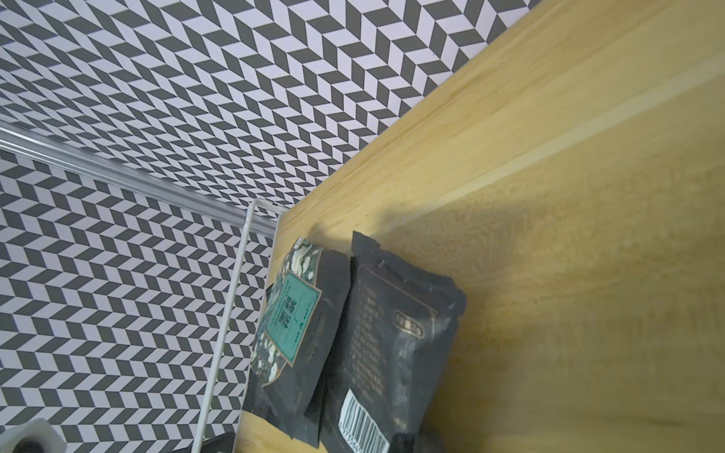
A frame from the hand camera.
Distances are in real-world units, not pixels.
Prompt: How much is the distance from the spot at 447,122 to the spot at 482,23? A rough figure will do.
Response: 9in

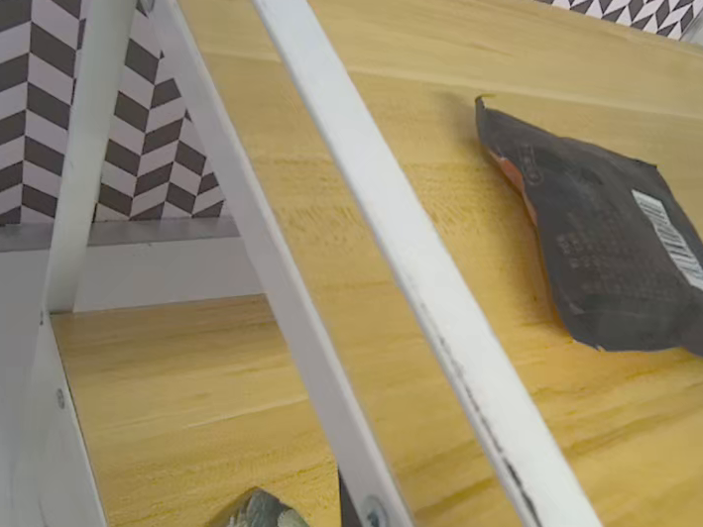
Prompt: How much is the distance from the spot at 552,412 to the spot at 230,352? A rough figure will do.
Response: 8in

